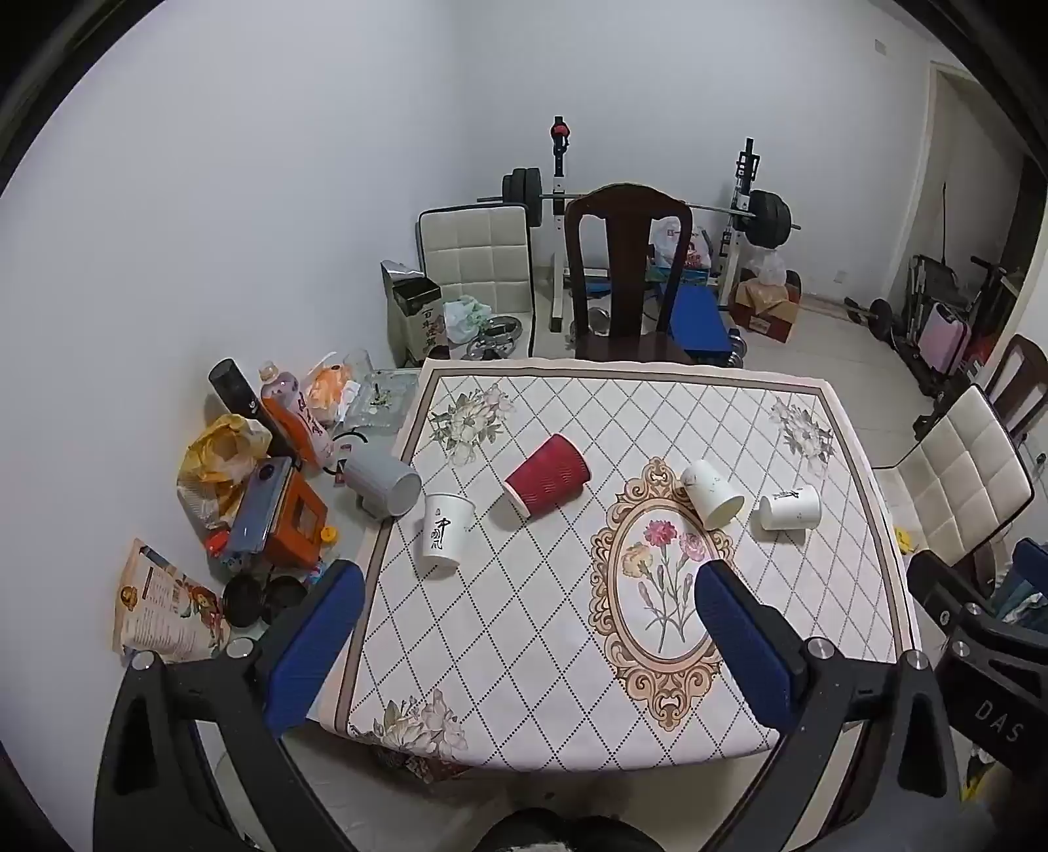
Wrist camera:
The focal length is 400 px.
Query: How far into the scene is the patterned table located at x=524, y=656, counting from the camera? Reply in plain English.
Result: It's 44.3 cm away.
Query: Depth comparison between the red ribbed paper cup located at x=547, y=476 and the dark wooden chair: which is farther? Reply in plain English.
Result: The dark wooden chair is more distant.
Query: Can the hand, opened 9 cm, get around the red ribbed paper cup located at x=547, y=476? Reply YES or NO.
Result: NO
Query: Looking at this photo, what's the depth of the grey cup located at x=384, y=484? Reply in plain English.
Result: The grey cup located at x=384, y=484 sits about 53.1 cm away.
